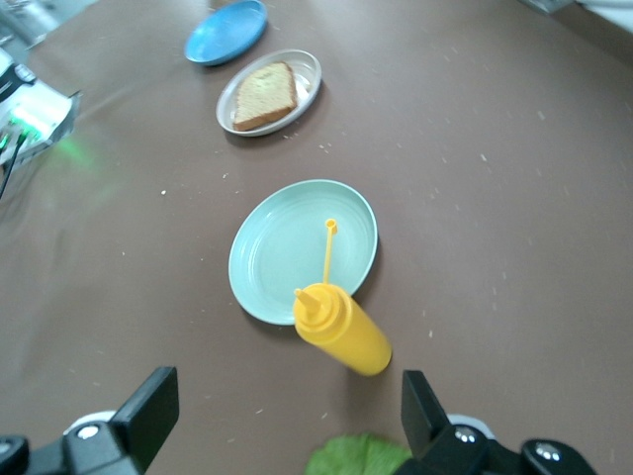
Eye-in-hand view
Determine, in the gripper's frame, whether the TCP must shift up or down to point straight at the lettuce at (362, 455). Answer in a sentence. The gripper should go down.
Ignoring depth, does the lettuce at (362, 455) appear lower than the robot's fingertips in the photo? Yes.
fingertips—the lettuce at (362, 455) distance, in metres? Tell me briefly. Around 0.239 metres to the lettuce at (362, 455).
